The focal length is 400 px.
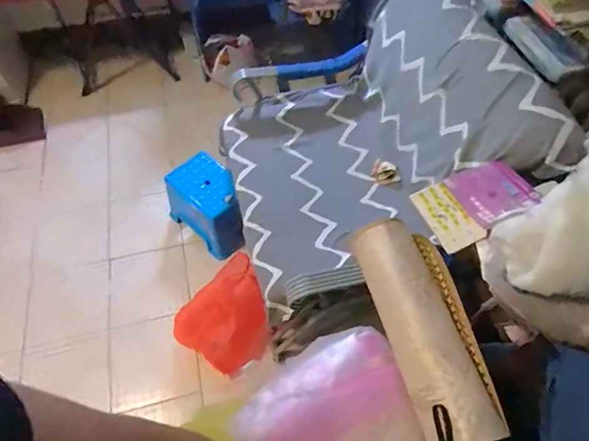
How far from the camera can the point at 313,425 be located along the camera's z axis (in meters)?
0.613

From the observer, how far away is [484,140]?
37.68 inches

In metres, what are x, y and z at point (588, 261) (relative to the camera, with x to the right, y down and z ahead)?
(0.427, 0.060, 0.587)

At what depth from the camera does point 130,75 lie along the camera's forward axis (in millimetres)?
2128

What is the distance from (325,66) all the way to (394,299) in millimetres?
1144

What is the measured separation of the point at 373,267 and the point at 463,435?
28.2 centimetres

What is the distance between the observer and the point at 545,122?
34.20 inches

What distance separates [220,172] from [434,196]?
2.828 feet

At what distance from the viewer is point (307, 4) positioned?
1810mm

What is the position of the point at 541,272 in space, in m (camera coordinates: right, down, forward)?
(0.380, 0.079, 0.619)

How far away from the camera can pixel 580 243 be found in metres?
0.586

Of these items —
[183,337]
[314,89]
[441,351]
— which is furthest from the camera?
[314,89]

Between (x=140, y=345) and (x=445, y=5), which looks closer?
(x=445, y=5)

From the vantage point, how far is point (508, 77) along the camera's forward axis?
3.086 ft

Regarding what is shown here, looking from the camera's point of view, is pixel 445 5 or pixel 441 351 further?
pixel 445 5

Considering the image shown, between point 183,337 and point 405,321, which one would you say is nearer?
point 405,321

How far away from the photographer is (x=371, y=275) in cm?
70.6

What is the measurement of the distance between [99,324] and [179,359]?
1.390 ft

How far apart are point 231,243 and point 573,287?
1120 mm

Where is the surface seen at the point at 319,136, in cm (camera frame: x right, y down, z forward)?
(9.3, -30.5, 147.1)

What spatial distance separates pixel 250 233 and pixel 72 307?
85.3cm

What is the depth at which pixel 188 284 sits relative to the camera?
1.535 m

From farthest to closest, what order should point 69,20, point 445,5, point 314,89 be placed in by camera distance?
point 69,20 → point 314,89 → point 445,5
